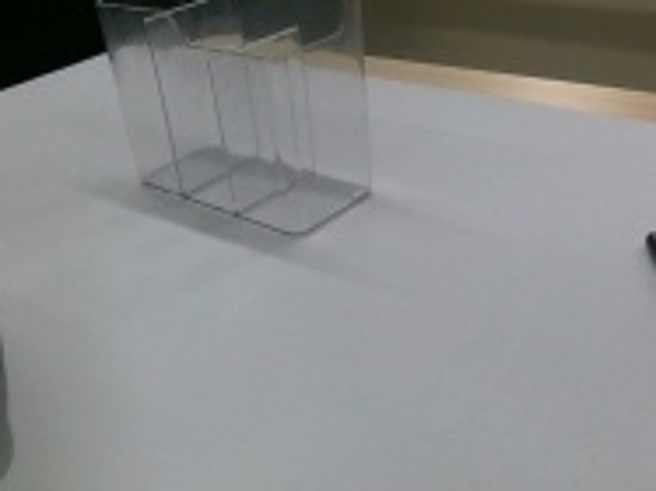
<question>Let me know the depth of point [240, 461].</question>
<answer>9.2 inches.</answer>
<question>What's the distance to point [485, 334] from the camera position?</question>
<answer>11.0 inches.</answer>
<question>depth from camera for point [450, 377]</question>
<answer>10.2 inches.</answer>
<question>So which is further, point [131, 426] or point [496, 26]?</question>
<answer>Point [496, 26].</answer>
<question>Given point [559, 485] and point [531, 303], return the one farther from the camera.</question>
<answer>Point [531, 303].</answer>
